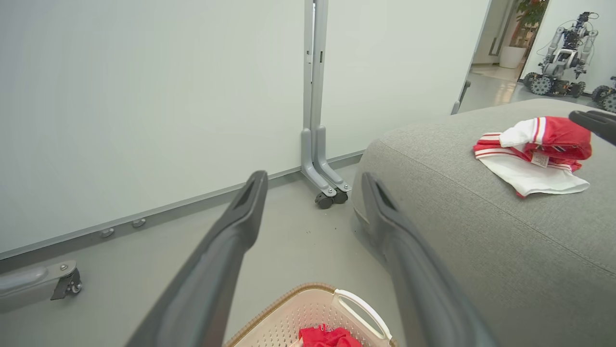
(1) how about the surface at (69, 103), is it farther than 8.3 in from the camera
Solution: yes
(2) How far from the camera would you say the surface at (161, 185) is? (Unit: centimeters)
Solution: The depth is 68.1 cm.
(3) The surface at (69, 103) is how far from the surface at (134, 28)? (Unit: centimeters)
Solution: My estimate is 21.9 cm.
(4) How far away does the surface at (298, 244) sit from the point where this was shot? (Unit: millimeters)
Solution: Maybe 708 mm.
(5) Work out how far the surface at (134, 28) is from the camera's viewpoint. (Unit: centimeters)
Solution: That's 49.6 cm.
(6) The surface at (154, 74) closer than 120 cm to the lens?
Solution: yes
